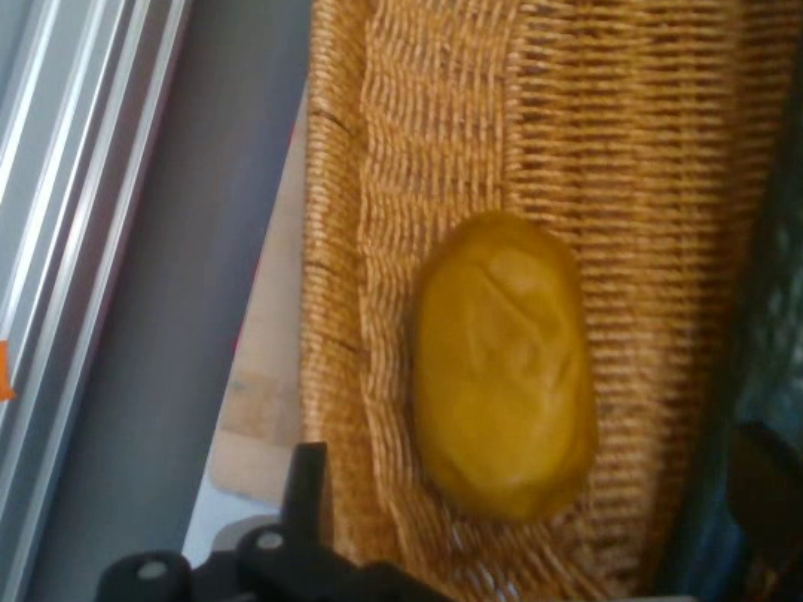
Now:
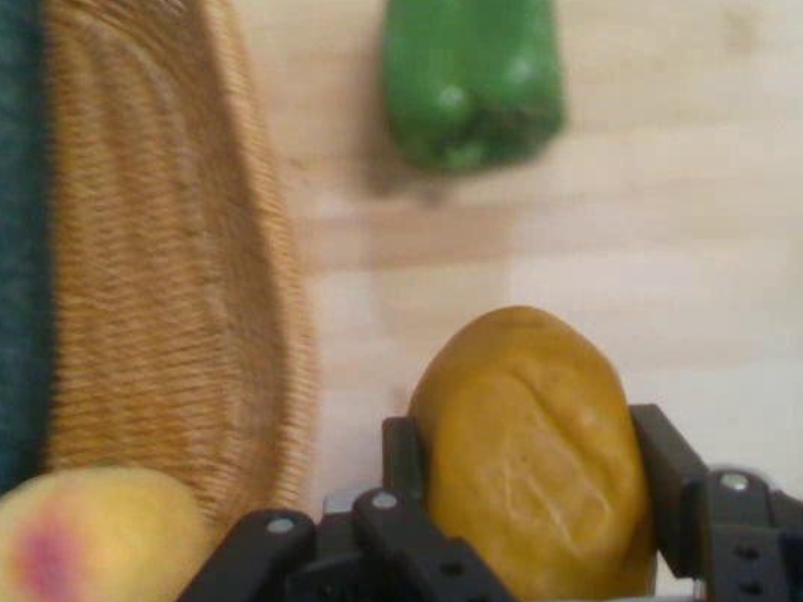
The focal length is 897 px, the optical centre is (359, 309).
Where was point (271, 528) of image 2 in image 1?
on the gripper
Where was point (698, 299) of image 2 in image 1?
out of view
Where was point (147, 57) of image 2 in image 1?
out of view
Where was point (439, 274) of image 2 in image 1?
out of view
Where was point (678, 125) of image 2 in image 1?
out of view
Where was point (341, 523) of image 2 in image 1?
on the gripper
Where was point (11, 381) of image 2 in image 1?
out of view
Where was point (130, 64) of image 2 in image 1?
out of view
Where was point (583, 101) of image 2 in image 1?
out of view
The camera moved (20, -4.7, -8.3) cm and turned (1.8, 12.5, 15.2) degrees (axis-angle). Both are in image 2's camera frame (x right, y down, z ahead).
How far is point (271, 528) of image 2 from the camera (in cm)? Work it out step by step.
In image 1: it moves with the camera, so can't triangulate
Estimated depth ~ 13.2 cm
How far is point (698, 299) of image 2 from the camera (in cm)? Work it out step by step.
In image 1: out of view, so can't triangulate
Estimated depth ~ 34.6 cm
